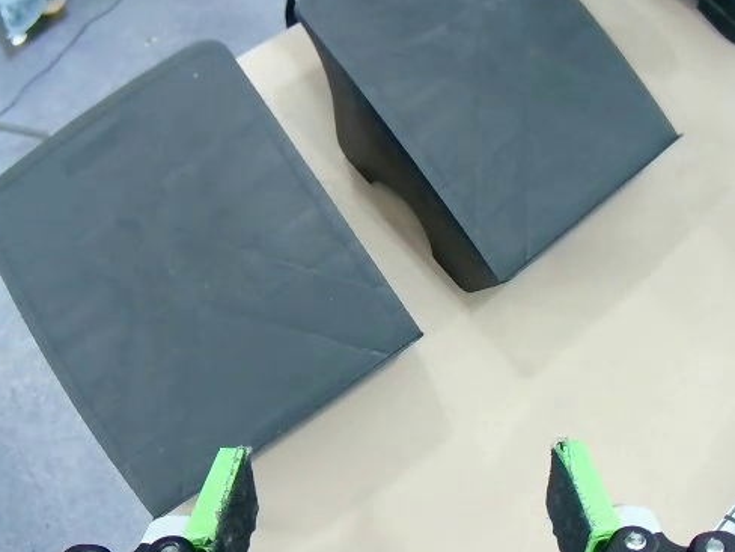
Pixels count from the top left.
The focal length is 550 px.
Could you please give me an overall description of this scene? Two dark gray objects with broad, flat tops are on a tan surface, and the one on the right has a curved cutout along its side. The open gripper, with bright green and black fingertips, is visible at the bottom of the view. A bluish-gray floor can be seen on the left, with a thin cable near the top corner.
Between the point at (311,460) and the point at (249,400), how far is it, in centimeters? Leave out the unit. 8.5
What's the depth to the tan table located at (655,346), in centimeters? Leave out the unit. 40.1
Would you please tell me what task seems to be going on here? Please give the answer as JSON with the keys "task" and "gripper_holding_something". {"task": "the gripper appears to be positioned near two dark objects on a table, possibly to handle them, though the exact task is unclear", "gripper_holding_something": false}
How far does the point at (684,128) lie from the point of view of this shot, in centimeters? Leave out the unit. 46.5
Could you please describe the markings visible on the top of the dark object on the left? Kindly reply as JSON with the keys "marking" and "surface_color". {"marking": "faint creases or fold lines", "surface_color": "dark gray"}
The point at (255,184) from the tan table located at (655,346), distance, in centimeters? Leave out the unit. 33.3
